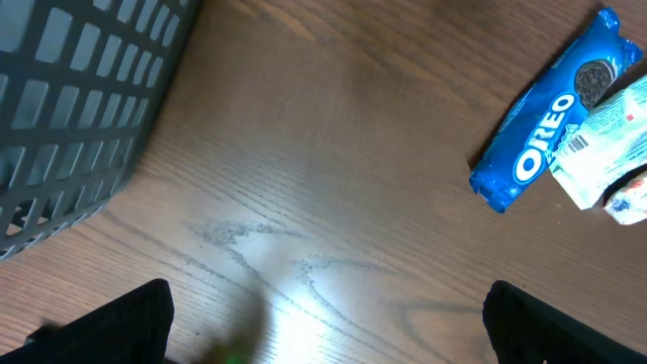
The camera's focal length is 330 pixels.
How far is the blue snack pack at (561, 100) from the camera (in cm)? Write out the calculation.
Physical span ≈ 18.0 cm
Endpoints: (478, 192), (620, 37)
Span in pixels = sqrt((620 - 478)^2 + (192 - 37)^2) = 210 px
Depth = focal length * physical span / span in pixels = 330 * 18.0 / 210 = 28.3 cm
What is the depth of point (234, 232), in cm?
34.4
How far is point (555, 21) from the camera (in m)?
0.31
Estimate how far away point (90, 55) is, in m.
0.18
